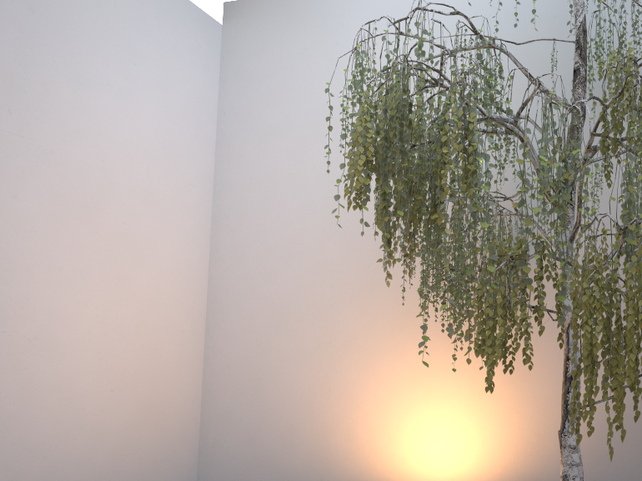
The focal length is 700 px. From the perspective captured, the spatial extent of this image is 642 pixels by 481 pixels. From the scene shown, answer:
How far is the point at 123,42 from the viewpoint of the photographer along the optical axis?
438 cm

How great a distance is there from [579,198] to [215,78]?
278 cm

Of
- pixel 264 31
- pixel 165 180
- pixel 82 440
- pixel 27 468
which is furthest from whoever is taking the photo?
pixel 264 31

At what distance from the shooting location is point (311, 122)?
4.65 meters

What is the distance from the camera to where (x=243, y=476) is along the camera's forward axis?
4.38 meters

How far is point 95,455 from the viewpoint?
3951mm

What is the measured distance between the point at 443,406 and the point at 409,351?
1.24 feet

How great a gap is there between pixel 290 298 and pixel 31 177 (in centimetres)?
140

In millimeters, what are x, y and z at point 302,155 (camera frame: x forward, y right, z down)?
(4634, -113, -515)

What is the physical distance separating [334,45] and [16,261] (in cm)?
212

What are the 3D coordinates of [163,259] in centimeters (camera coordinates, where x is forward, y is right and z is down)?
(448, -84, 12)

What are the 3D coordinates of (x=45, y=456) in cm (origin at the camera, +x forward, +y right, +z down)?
(372, -119, 100)

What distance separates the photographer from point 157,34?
4603mm

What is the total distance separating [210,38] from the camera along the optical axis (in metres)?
5.01

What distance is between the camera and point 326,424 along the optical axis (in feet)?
13.7

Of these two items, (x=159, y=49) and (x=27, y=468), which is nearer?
(x=27, y=468)

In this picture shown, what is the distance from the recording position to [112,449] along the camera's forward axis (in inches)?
159

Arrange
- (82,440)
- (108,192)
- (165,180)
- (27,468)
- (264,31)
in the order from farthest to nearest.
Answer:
(264,31)
(165,180)
(108,192)
(82,440)
(27,468)

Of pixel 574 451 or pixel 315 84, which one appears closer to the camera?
pixel 574 451

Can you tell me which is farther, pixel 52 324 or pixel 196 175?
pixel 196 175

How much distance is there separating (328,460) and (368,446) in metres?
0.26

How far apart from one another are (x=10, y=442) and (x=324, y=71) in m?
2.57

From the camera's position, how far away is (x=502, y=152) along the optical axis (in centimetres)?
399
